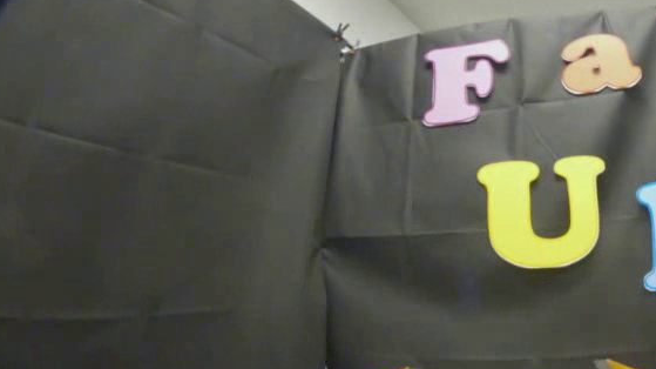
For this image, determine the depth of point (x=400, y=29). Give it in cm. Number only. 293.8
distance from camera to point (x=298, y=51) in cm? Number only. 133.9
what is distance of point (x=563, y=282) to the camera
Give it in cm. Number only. 75.0
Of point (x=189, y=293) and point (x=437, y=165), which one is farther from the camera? point (x=437, y=165)
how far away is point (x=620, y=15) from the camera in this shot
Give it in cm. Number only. 85.4
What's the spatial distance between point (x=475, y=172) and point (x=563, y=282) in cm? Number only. 43.2
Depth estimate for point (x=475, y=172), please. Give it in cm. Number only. 100.0
